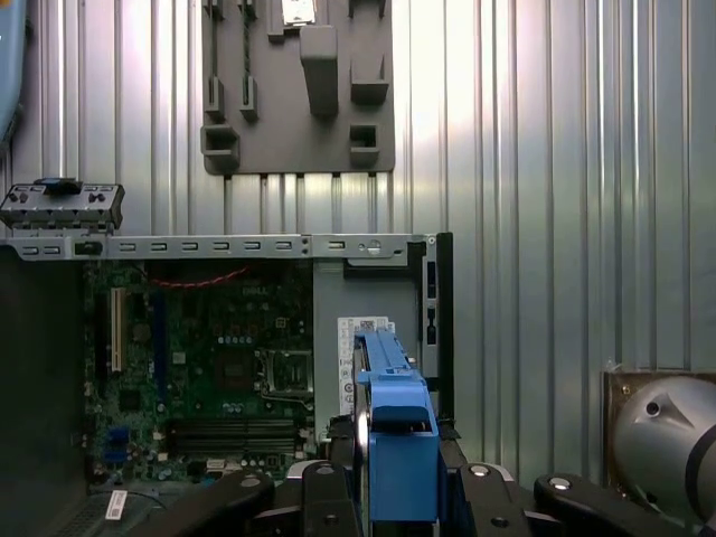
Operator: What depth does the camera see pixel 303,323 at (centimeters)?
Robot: The scene depth at pixel 303,323 is 46.8 cm.
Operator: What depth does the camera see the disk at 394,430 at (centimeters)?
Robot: The scene depth at the disk at 394,430 is 13.7 cm.
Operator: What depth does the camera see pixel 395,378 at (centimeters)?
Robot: The scene depth at pixel 395,378 is 15.1 cm.
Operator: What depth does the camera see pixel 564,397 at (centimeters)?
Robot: The scene depth at pixel 564,397 is 49.6 cm.
